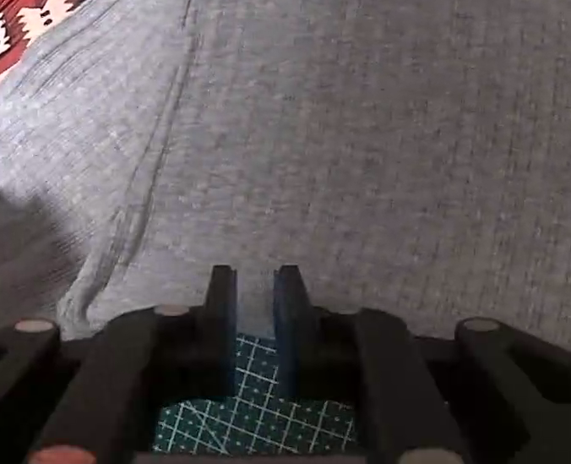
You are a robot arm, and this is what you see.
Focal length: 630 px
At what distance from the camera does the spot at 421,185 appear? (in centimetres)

19.6 centimetres.

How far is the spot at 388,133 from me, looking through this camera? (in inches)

7.9 inches.

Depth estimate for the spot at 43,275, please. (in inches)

9.8 inches.

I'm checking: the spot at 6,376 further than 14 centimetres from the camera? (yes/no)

No.

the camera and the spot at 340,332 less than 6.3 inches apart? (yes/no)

Yes.

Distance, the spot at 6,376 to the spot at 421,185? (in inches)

5.9 inches.

